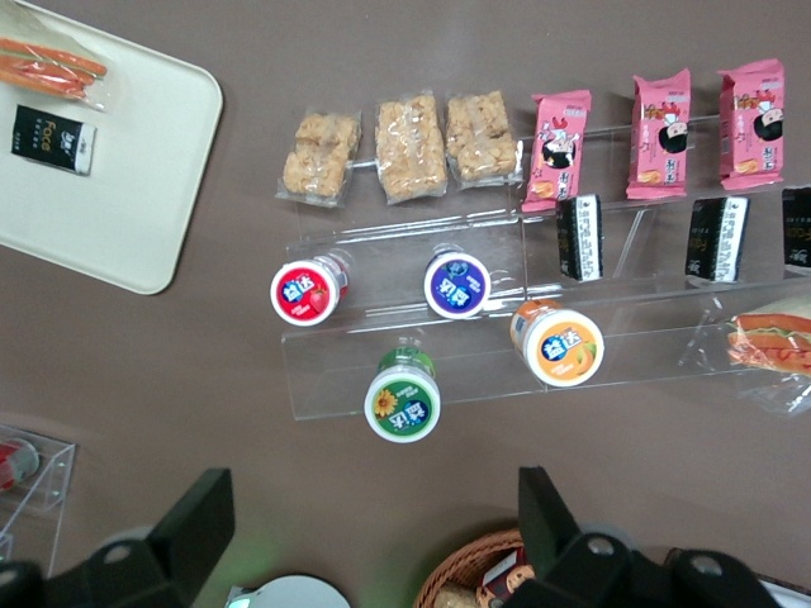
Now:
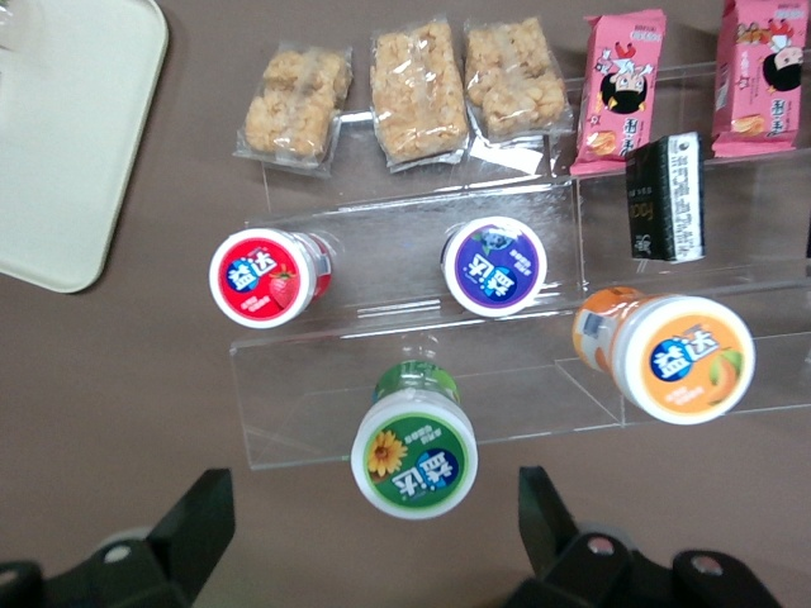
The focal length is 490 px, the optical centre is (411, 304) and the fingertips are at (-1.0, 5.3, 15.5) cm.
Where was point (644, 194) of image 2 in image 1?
[563, 233]
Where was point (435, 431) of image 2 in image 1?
[414, 389]
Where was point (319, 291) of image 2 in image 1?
[340, 298]
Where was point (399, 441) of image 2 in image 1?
[392, 396]
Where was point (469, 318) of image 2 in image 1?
[443, 319]
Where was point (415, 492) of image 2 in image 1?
[402, 426]
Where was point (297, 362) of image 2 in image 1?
[326, 348]
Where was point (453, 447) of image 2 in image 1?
[425, 400]
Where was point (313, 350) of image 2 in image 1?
[337, 339]
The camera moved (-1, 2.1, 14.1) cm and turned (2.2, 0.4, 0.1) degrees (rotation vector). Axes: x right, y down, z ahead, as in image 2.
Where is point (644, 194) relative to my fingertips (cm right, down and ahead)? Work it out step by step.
Same point in image 1: (563, 233)
Lens distortion: small
With the camera's turn undone = (563, 233) rotated by (-2.2, -0.4, -0.1) degrees = (558, 252)
Disparity in x = 558 − 644 = -86 px
Pixels from centre = 558 − 411 = 147 px
Depth = (focal length × move right − pixels from centre × move ahead) ÷ disparity = (490 × (-1) − 147 × 14.1) ÷ (-86) = (-490 − 2072.7) ÷ (-86) = -2562.7 ÷ (-86) = 29.8 cm
Right of the camera ≈ 14.3 cm
Down from the camera ≈ -6.8 cm
From the fingertips = (right, down, depth) − fingertips = (14.3, -6.8, 29.8) − (-1.0, 5.3, 15.5) = (15.3, -12.1, 14.3) cm
Between the fingers? no
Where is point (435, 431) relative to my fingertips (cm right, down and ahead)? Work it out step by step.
Same point in image 1: (414, 389)
Lens distortion: small
With the camera's turn undone = (414, 389) rotated by (-2.2, -0.4, -0.1) degrees = (411, 409)
Disparity in x = 411 − 435 = -24 px
Pixels from centre = 411 − 411 = 0 px
Depth = (focal length × move right − pixels from centre × move ahead) ÷ disparity = (490 × (-1) − 0 × 14.1) ÷ (-24) = (-490 − 0) ÷ (-24) = -490 ÷ (-24) = 20.4 cm
Right of the camera = (x − centre x) × depth ÷ focal length = (435 − 411) × 20.4 ÷ 490 = 1.0 cm
Down from the camera = (y − centre y) × depth ÷ focal length = (431 − 304) × 20.4 ÷ 490 = 5.3 cm
From the fingertips = (right, down, depth) − fingertips = (1.0, 5.3, 20.4) − (-1.0, 5.3, 15.5) = (2.0, 0.0, 4.9) cm
Between the fingers? no
